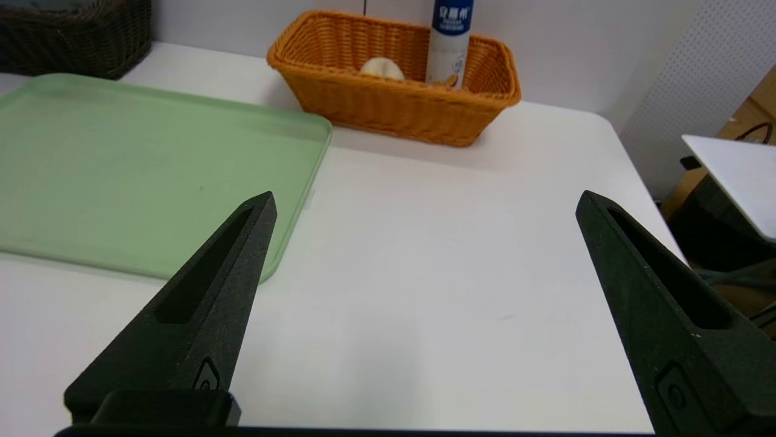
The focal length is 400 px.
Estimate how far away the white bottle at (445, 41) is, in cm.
49.5
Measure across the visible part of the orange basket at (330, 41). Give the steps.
Physical size ≈ 28.1 cm
Opposite edges: (267, 56), (519, 100)
Size in the image = √((519 − 267)² + (100 − 56)²) = 256 px
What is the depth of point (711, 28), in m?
1.204
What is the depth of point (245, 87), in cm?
55.7
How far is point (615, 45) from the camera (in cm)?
55.6
